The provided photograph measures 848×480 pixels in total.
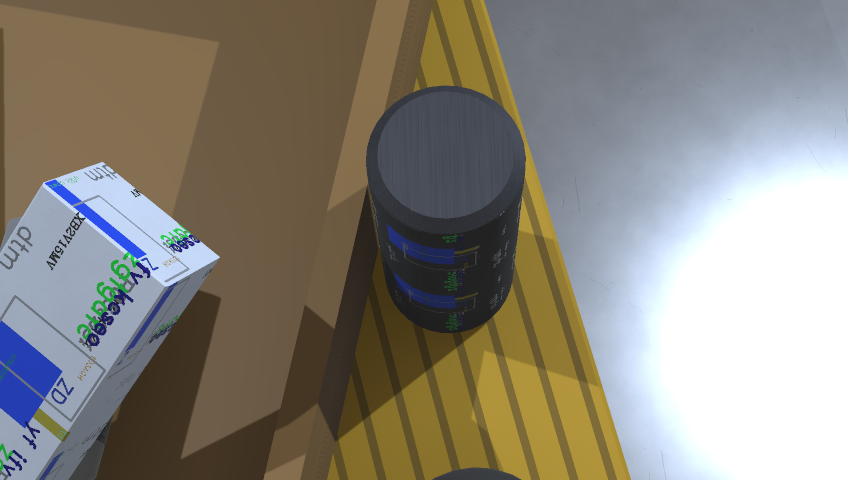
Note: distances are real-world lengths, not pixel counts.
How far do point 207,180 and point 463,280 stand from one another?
14.7 cm

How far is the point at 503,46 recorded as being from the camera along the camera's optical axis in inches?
56.17

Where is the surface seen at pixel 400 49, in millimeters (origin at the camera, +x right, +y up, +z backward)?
(-9, 74, -555)

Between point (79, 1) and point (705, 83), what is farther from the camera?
point (705, 83)

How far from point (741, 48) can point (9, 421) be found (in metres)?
1.091

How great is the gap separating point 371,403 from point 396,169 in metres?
0.144

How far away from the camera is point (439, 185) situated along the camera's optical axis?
0.468 metres

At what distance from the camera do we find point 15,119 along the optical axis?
0.622 metres

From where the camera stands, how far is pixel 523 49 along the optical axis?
1.425 metres

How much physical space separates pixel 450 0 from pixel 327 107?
0.075 meters

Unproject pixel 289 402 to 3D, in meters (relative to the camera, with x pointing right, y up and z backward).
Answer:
(-0.047, -0.057, -0.506)

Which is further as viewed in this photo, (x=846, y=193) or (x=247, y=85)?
(x=846, y=193)

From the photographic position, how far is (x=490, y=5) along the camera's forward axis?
1441 mm

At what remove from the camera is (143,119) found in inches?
24.44

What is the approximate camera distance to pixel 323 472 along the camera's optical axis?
55.7 centimetres

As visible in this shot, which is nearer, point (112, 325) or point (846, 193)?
point (112, 325)

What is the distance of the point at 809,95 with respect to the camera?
140.2 centimetres

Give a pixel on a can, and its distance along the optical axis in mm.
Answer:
(447, 205), 465 mm
